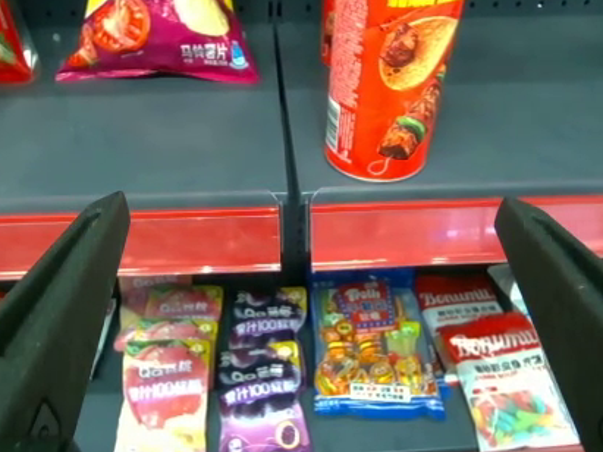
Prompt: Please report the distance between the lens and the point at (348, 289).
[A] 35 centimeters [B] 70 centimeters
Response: B

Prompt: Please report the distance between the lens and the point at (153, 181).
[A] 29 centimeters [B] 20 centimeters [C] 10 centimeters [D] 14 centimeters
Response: A

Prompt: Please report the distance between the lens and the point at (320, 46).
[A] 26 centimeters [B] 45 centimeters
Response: B

